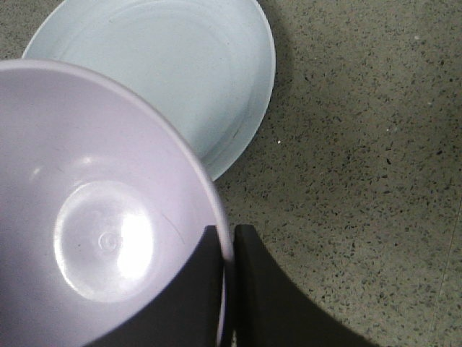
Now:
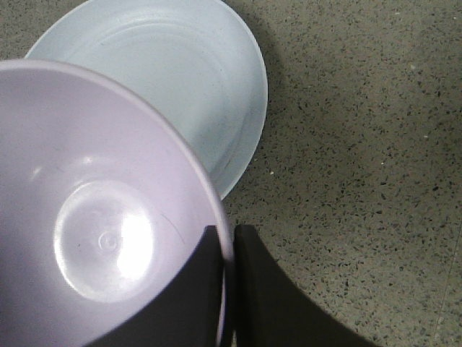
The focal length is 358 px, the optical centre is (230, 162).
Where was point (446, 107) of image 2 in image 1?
[449, 75]
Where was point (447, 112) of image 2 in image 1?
[451, 80]
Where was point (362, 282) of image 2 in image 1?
[369, 243]
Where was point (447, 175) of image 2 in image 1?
[451, 139]
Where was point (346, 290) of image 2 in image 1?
[353, 252]
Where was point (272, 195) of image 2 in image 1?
[279, 163]
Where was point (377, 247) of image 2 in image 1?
[383, 210]
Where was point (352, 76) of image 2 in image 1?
[357, 48]
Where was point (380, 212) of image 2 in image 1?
[386, 176]
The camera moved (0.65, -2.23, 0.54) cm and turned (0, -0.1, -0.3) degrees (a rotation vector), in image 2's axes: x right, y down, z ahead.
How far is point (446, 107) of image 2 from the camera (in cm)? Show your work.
In image 1: (449, 75)
Lens distortion: small
With the camera's turn undone = (449, 75) rotated by (0, 0.1, 0.3) degrees = (450, 76)
Parallax in y = 76 − 107 = -31 px
Pixels from centre = 76 − 162 = -86 px
Depth = (focal length × move down − pixels from centre × move ahead) / parallax = (358 × (-2.23) − (-86) × 0.54) / (-31) = (-798.34 − (-46.44)) / (-31) = -751.9 / (-31) = 24.3 cm
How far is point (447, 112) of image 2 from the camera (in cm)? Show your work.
In image 1: (451, 80)
Lens distortion: small
With the camera's turn undone = (451, 80) rotated by (0, 0.1, 0.3) degrees = (452, 81)
Parallax in y = 81 − 112 = -31 px
Pixels from centre = 81 − 162 = -81 px
Depth = (focal length × move down − pixels from centre × move ahead) / parallax = (358 × (-2.23) − (-81) × 0.54) / (-31) = (-798.34 − (-43.74)) / (-31) = -754.6 / (-31) = 24.3 cm
